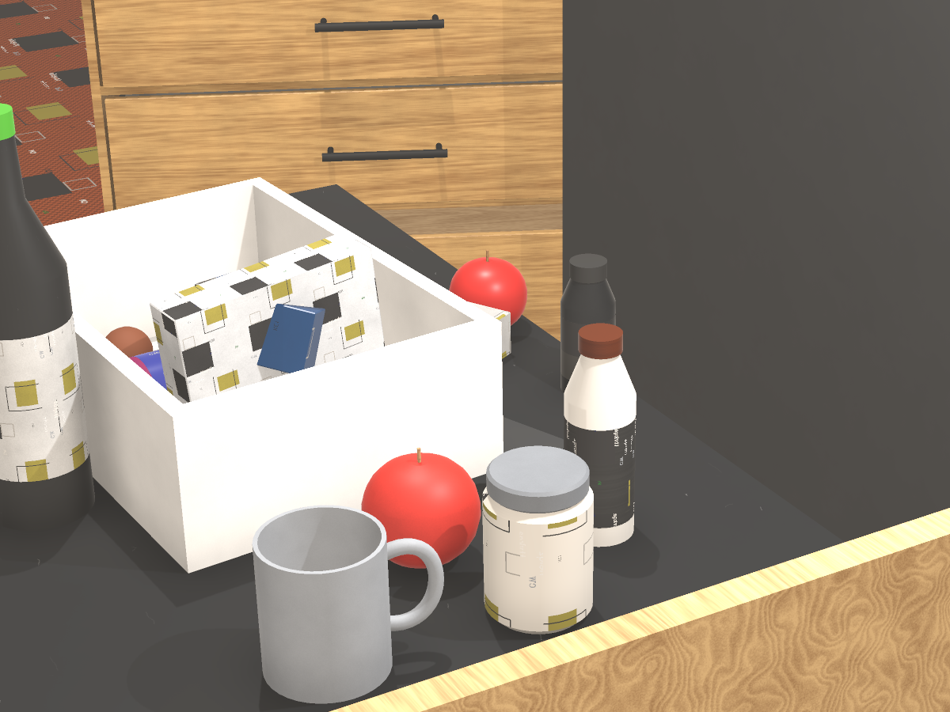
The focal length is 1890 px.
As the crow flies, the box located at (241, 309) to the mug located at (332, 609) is 1.0 feet.
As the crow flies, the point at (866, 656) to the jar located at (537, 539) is 0.9 feet.
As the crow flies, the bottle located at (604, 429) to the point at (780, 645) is 1.2 feet.
